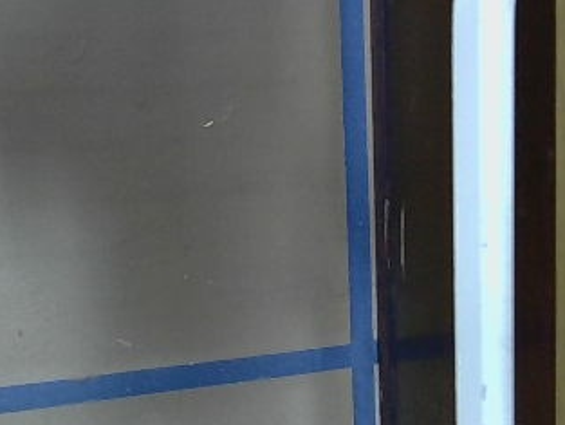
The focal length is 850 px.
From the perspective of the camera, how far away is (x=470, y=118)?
17.2 centimetres

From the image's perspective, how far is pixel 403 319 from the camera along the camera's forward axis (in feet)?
1.050

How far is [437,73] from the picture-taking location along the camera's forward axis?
10.91 inches

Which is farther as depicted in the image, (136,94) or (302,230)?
(302,230)

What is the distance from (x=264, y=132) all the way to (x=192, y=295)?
0.227 ft

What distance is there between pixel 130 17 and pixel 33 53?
0.122 ft

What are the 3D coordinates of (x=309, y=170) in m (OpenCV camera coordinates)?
(0.011, -0.016, 0.335)

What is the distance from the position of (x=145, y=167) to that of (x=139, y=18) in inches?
2.14

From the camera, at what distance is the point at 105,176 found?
12.43 inches

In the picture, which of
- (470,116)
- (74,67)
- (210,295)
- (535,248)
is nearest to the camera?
(470,116)

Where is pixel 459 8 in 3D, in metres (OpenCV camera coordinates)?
(0.037, -0.042, 0.174)

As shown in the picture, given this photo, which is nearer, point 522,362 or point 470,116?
point 470,116

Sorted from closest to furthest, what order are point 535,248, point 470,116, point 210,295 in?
point 470,116 → point 535,248 → point 210,295

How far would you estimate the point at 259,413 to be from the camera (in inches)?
13.47

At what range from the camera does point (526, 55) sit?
0.671 feet

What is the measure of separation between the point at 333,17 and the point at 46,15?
10.7cm

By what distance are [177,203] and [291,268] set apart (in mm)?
53

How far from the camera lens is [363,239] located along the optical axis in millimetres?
342

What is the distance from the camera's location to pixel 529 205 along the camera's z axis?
20.7 centimetres

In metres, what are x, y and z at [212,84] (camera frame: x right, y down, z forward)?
(-0.027, -0.048, 0.321)

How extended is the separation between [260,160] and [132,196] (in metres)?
0.051

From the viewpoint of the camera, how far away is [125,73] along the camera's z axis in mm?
313

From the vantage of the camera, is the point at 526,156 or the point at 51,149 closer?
the point at 526,156
